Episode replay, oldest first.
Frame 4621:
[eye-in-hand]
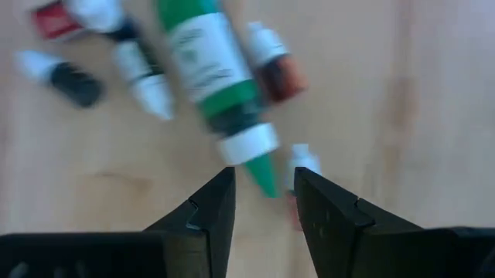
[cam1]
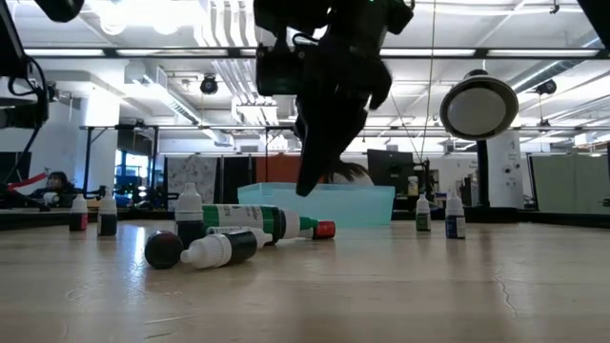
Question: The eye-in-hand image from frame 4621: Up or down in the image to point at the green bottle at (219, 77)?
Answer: up

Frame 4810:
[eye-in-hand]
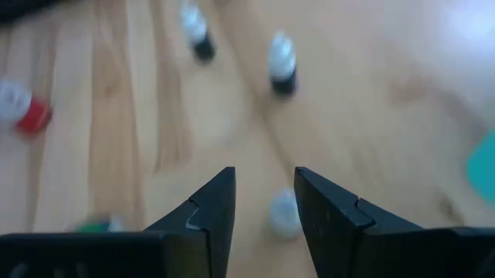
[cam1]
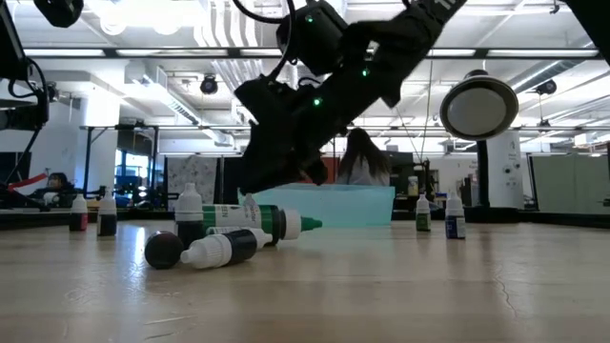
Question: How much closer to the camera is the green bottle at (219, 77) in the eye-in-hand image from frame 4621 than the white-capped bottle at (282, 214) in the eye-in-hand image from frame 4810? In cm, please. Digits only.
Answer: 3.0

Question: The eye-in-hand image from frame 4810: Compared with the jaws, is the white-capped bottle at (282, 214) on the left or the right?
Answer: right

